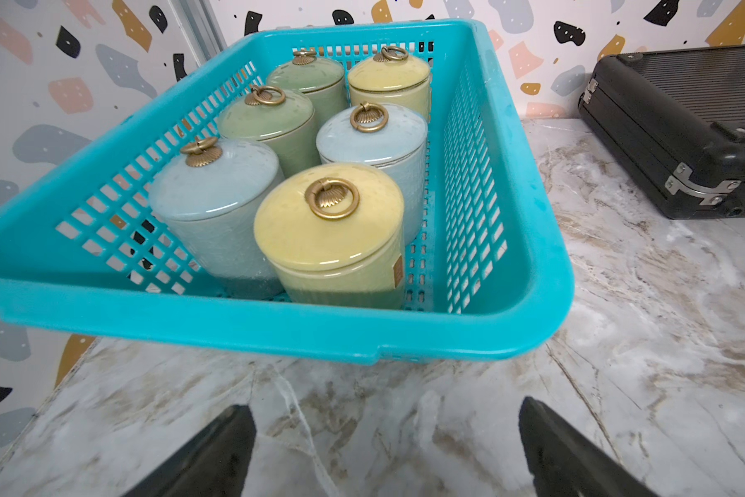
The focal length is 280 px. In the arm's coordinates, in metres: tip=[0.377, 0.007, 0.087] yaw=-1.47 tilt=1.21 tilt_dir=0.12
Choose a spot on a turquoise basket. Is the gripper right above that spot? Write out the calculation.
Turquoise basket: at (94, 271)
Going straight down, the gripper lands at: (397, 459)
Error right in the picture ≈ -0.174 m
Error up in the picture ≈ 0.080 m
Picture right, in the arm's axes = (cos(yaw), sin(yaw)) = (cos(-1.47), sin(-1.47)) = (0.101, -0.995)
Picture up, in the arm's axes = (-sin(yaw), cos(yaw)) = (0.995, 0.101)
Move = error right × picture right + error up × picture up = -0.174 × (0.101, -0.995) + 0.080 × (0.995, 0.101) = (0.062, 0.181) m
New position = tip + move = (0.377, 0.007) + (0.062, 0.181) = (0.439, 0.188) m
Distance to move = √(0.062² + 0.181²) = 0.191 m
Lined up (within 0.02 m)? 0.191 ≥ 0.02, so no
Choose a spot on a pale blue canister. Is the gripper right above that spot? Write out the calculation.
Pale blue canister: at (210, 189)
Going straight down, the gripper lands at: (397, 459)
Error right in the picture ≈ -0.101 m
Error up in the picture ≈ 0.111 m
Picture right, in the arm's axes = (cos(yaw), sin(yaw)) = (cos(-1.47), sin(-1.47)) = (0.101, -0.995)
Picture up, in the arm's axes = (-sin(yaw), cos(yaw)) = (0.995, 0.101)
Move = error right × picture right + error up × picture up = -0.101 × (0.101, -0.995) + 0.111 × (0.995, 0.101) = (0.100, 0.112) m
New position = tip + move = (0.377, 0.007) + (0.100, 0.112) = (0.477, 0.119) m
Distance to move = √(0.100² + 0.112²) = 0.150 m
Lined up (within 0.02 m)? 0.150 ≥ 0.02, so no
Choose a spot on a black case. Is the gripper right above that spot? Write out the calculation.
Black case: at (688, 112)
Going straight down, the gripper lands at: (397, 459)
Error right in the picture ≈ 0.250 m
Error up in the picture ≈ 0.210 m
Picture right, in the arm's axes = (cos(yaw), sin(yaw)) = (cos(-1.47), sin(-1.47)) = (0.101, -0.995)
Picture up, in the arm's axes = (-sin(yaw), cos(yaw)) = (0.995, 0.101)
Move = error right × picture right + error up × picture up = 0.250 × (0.101, -0.995) + 0.210 × (0.995, 0.101) = (0.234, -0.228) m
New position = tip + move = (0.377, 0.007) + (0.234, -0.228) = (0.611, -0.221) m
Distance to move = √(0.234² + (-0.228)²) = 0.327 m
Lined up (within 0.02 m)? 0.327 ≥ 0.02, so no
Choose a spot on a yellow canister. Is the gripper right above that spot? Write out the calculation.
Yellow canister: at (329, 218)
Going straight down, the gripper lands at: (397, 459)
Error right in the picture ≈ -0.025 m
Error up in the picture ≈ 0.076 m
Picture right, in the arm's axes = (cos(yaw), sin(yaw)) = (cos(-1.47), sin(-1.47)) = (0.101, -0.995)
Picture up, in the arm's axes = (-sin(yaw), cos(yaw)) = (0.995, 0.101)
Move = error right × picture right + error up × picture up = -0.025 × (0.101, -0.995) + 0.076 × (0.995, 0.101) = (0.073, 0.033) m
New position = tip + move = (0.377, 0.007) + (0.073, 0.033) = (0.450, 0.040) m
Distance to move = √(0.073² + 0.033²) = 0.080 m
Lined up (within 0.02 m)? 0.080 ≥ 0.02, so no
